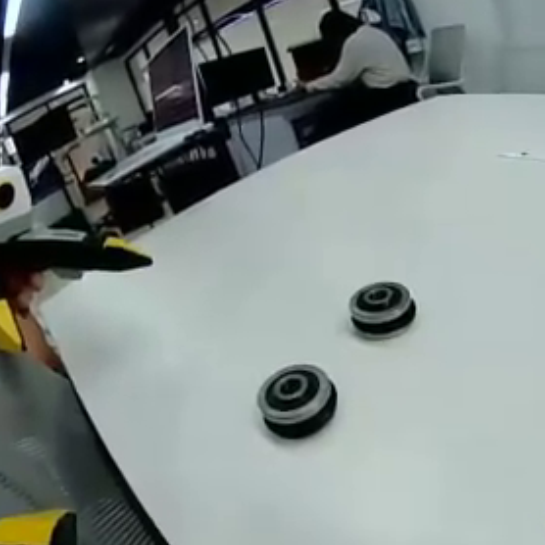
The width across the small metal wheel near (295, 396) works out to 0.042 meters.
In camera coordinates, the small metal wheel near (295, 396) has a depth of 0.220 meters.
